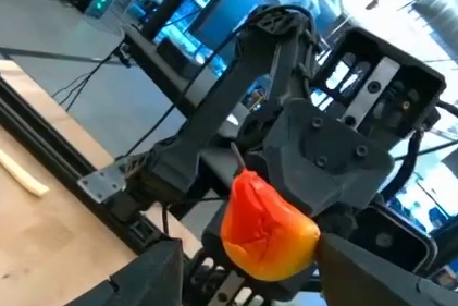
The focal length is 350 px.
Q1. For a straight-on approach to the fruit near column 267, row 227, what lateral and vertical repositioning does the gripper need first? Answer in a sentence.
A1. The end effector points straight at the fruit near column 267, row 227 after shifting 0.5 centimetres right and 0.7 centimetres up.

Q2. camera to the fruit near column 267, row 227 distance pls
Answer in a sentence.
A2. The fruit near column 267, row 227 appears at a camera distance of 10.7 centimetres.

